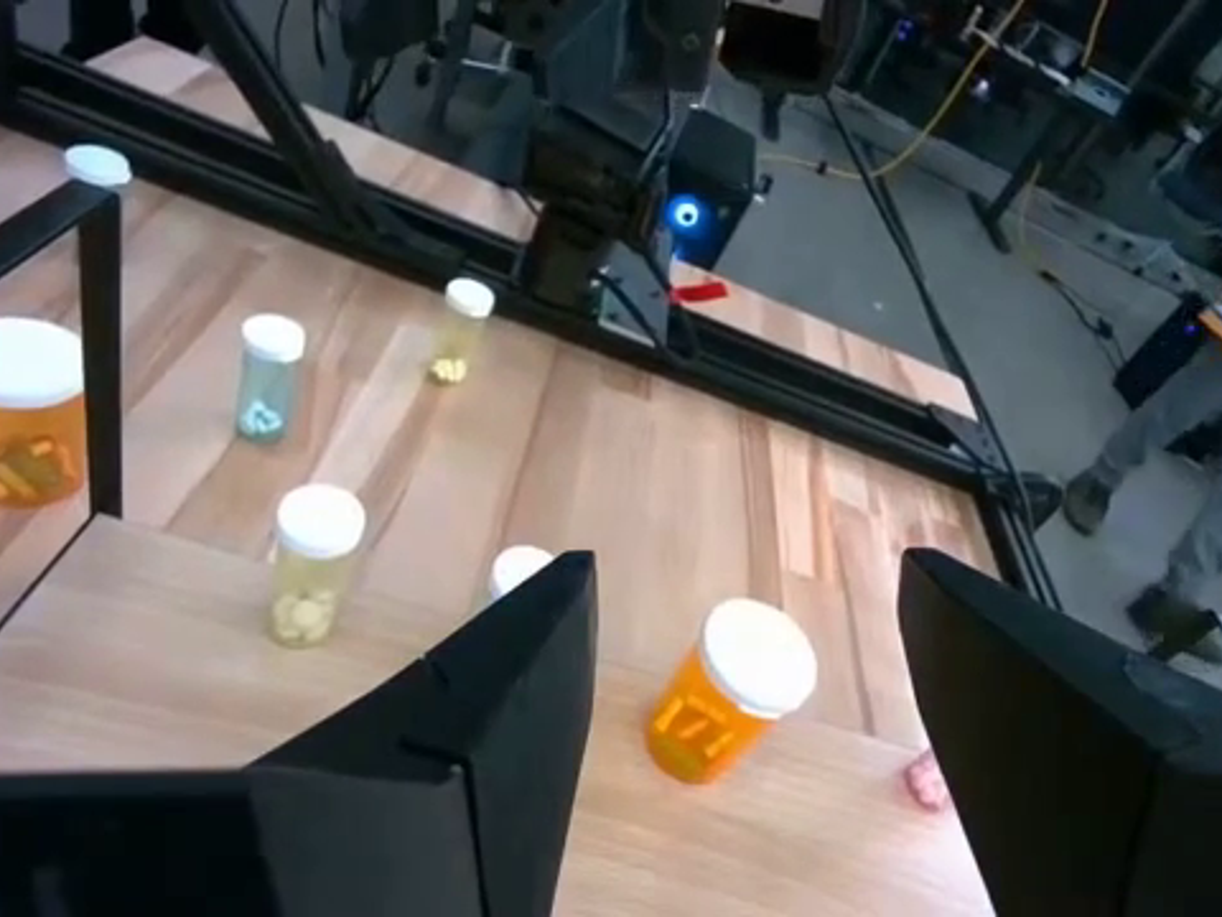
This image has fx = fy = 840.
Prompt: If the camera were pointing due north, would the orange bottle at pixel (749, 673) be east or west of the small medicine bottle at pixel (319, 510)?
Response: East.

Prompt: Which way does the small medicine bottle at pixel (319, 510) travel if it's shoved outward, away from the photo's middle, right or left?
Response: Left.

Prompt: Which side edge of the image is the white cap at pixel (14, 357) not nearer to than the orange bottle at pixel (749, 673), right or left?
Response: Right.

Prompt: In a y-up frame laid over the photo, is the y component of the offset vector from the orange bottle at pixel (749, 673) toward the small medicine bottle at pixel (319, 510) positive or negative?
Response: Positive.

